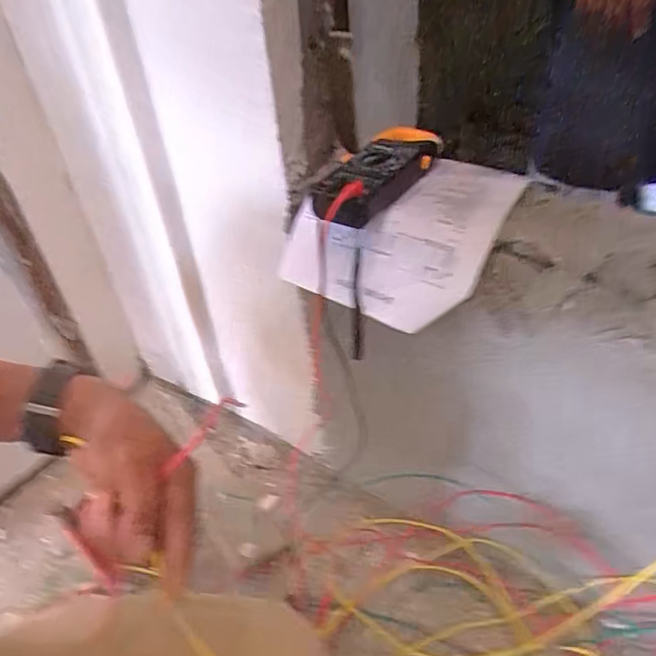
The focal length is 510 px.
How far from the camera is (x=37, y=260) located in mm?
580

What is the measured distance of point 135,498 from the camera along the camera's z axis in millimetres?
345

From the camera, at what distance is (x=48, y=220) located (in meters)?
0.875

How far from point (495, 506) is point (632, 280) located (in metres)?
0.371

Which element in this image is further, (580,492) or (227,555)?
(227,555)

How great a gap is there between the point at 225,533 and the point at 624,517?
1.837 feet

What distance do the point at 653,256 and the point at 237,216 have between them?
0.466 metres

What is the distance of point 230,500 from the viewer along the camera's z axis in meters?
0.821

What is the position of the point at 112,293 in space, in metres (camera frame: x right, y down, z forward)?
(-0.404, -0.065, 0.946)

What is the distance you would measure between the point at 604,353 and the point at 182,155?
0.543 meters

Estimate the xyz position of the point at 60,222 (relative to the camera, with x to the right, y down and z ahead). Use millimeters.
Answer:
(-465, -182, 877)

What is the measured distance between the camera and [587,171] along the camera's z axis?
79.2 centimetres

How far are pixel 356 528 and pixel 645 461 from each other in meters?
0.420

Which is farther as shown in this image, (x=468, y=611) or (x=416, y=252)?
(x=468, y=611)

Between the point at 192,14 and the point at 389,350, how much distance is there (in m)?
0.392

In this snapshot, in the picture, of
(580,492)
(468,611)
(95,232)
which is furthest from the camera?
(95,232)

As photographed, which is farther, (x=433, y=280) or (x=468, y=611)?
(x=468, y=611)

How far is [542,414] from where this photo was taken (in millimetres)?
536

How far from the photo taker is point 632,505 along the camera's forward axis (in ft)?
1.766

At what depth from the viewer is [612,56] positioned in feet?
1.882

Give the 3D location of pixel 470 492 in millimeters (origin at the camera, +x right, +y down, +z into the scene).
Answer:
(194, 224, 686)

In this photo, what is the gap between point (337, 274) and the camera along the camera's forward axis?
543 millimetres

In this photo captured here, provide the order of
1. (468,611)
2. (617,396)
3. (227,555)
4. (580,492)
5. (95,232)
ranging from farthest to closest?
(95,232)
(227,555)
(468,611)
(580,492)
(617,396)
